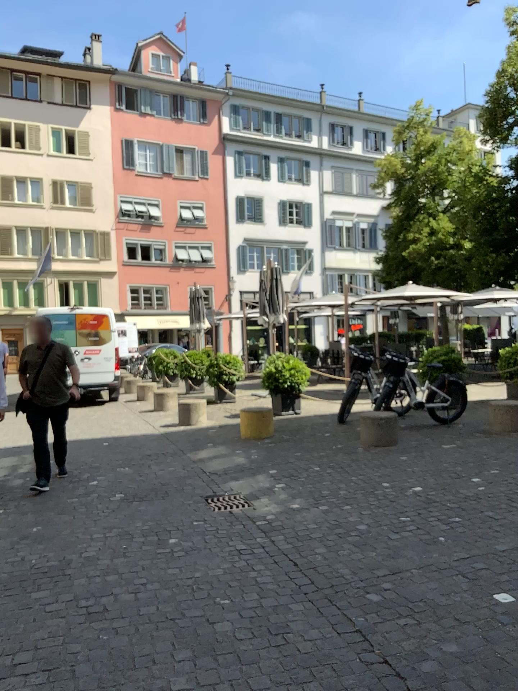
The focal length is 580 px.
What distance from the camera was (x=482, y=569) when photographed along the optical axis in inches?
134

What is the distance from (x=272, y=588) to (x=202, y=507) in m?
1.76

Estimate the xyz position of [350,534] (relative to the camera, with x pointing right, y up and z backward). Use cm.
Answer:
(65, -137, -416)

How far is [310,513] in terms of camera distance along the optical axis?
4738 mm

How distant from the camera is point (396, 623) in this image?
286cm

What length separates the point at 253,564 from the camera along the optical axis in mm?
3691

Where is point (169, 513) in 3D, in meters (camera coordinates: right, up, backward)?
(-0.75, -1.41, -4.84)

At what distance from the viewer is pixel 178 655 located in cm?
262

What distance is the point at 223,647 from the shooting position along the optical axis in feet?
8.81

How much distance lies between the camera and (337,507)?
484cm

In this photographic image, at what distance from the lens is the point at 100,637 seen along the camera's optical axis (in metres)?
2.79

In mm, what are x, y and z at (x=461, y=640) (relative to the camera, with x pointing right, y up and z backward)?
(928, -1366, -2676)

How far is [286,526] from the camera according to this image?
14.5 ft

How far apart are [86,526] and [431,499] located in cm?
282
